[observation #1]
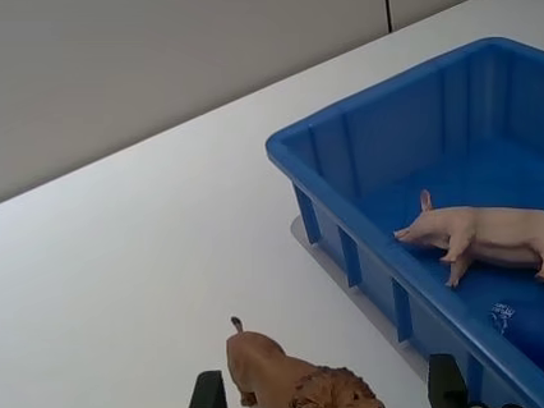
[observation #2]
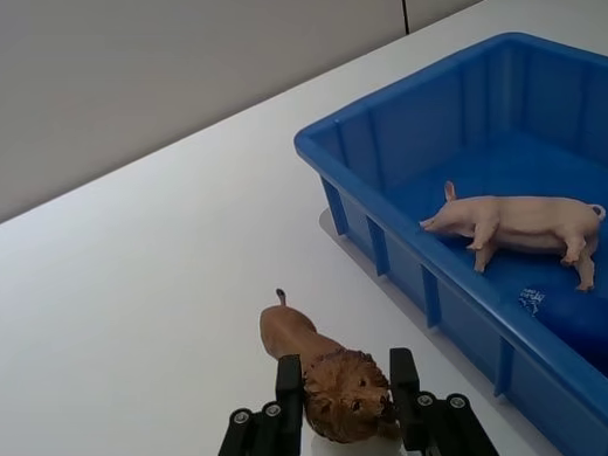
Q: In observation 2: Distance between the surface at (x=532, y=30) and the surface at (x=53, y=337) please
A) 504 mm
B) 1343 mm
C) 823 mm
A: A
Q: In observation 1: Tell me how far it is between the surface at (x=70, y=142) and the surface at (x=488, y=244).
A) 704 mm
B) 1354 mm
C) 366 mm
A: C
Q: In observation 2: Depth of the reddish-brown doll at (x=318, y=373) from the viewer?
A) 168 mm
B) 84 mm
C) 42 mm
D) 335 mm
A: A
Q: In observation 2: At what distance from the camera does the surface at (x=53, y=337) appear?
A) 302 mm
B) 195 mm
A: A
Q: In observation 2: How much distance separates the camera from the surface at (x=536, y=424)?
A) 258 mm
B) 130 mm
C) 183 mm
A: C
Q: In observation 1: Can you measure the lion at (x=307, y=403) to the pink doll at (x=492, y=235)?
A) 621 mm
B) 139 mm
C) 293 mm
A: B
